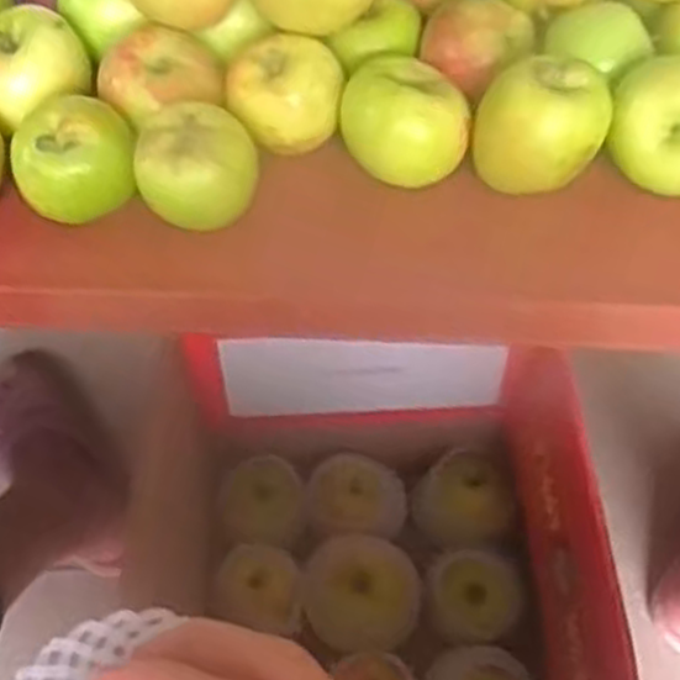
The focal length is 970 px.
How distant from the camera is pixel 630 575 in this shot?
2.730 feet

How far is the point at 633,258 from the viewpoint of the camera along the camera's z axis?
53.1 centimetres

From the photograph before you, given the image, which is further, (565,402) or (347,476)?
(347,476)

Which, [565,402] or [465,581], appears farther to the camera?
[465,581]

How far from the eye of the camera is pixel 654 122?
0.472 meters

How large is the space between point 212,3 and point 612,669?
16.49 inches

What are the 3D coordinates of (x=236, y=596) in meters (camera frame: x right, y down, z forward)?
(-0.081, 0.202, 0.757)

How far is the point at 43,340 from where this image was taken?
967 millimetres

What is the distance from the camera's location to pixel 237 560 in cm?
76.1

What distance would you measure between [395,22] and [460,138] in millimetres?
84

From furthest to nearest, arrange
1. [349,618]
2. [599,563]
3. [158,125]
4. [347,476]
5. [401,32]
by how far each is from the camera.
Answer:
1. [347,476]
2. [349,618]
3. [599,563]
4. [401,32]
5. [158,125]

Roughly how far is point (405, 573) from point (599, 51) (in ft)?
1.343

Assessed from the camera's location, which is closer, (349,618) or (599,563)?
(599,563)

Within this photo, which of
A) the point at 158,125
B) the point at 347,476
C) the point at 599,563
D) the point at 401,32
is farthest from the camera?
the point at 347,476

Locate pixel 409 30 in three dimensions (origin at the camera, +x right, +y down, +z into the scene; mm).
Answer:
(37, -166, 526)

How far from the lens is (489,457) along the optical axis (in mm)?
797

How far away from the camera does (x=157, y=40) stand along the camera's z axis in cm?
50.7

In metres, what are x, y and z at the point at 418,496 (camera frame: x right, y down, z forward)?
(0.065, 0.129, 0.806)

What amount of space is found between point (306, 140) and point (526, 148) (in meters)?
0.113

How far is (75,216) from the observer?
489 mm

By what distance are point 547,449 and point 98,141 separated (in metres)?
0.366

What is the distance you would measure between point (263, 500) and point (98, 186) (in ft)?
1.294

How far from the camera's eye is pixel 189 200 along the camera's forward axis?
1.531 feet
